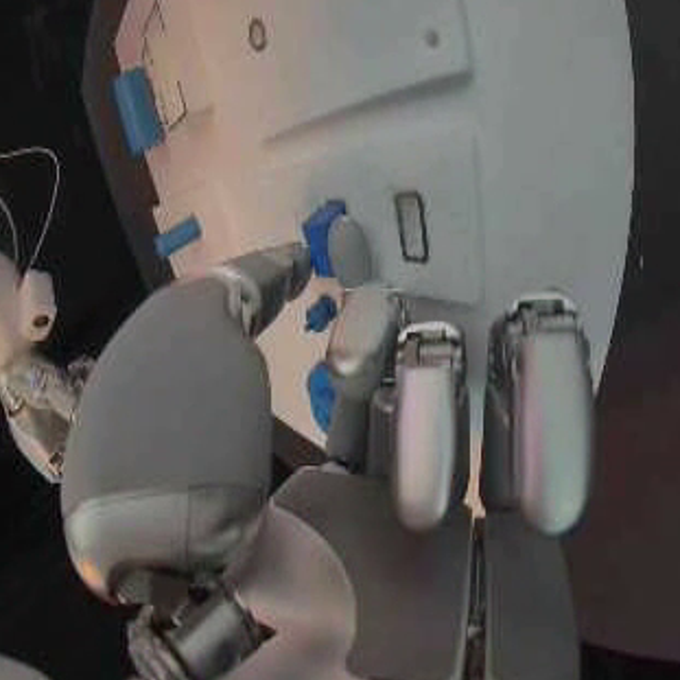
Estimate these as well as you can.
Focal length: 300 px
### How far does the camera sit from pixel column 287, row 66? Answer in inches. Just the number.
4.0

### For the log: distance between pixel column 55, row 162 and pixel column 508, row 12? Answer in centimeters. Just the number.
71.5

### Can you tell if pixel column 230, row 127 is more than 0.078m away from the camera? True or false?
True.

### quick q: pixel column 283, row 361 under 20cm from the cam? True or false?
False.

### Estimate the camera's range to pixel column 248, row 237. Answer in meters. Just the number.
0.184

